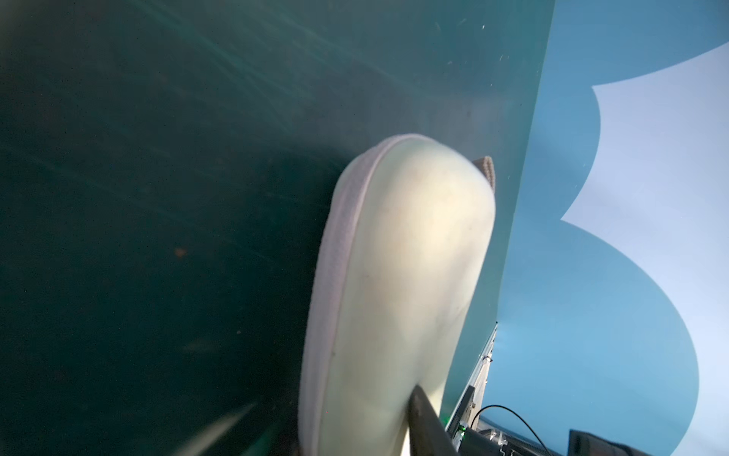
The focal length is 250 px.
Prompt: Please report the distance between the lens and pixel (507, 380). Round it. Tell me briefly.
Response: Approximately 64 centimeters.

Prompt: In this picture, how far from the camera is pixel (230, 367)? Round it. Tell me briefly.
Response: 7 centimeters from the camera.

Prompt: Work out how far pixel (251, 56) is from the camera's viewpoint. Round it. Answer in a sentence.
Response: It's roughly 6 centimeters from the lens.

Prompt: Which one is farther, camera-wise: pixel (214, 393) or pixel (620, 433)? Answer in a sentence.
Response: I think pixel (620, 433).

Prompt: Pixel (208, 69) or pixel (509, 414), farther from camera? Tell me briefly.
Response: Probably pixel (509, 414).

